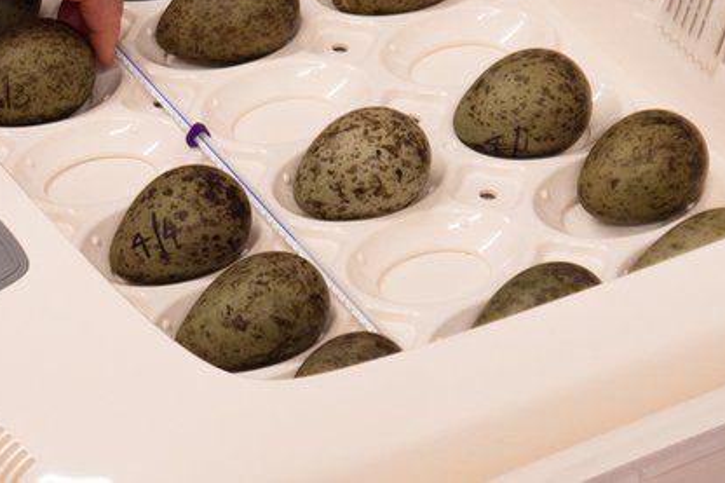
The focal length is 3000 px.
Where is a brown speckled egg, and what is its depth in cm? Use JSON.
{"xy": [257, 312], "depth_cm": 118.8}
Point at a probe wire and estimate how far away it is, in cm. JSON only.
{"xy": [253, 197], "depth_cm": 127.5}
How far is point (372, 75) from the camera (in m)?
1.33
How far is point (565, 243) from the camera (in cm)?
124.6
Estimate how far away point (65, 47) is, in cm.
131.0
